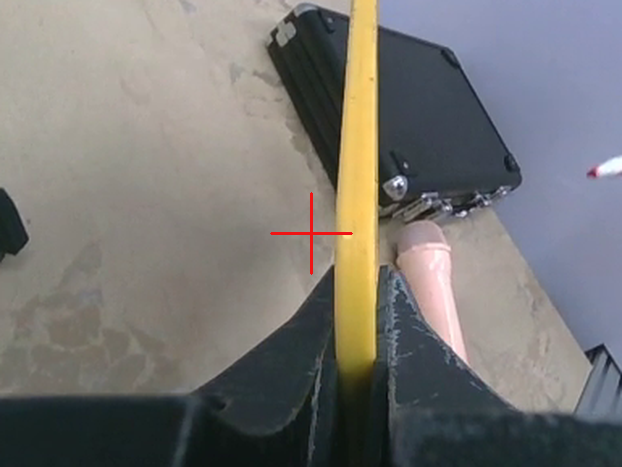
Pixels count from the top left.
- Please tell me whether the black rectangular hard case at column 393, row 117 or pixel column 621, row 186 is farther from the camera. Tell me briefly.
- Pixel column 621, row 186.
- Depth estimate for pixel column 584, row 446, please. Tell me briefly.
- About 3.2 cm.
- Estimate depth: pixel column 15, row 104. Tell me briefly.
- About 38.7 cm from the camera.
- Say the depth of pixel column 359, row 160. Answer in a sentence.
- It's about 10.7 cm away.
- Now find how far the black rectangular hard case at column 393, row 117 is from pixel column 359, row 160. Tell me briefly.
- About 47.6 cm apart.
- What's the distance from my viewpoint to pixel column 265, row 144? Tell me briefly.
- Roughly 52.7 cm from the viewpoint.
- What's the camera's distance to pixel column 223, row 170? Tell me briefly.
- 47.8 cm or so.
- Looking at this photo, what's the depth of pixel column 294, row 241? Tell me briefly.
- 49.4 cm from the camera.
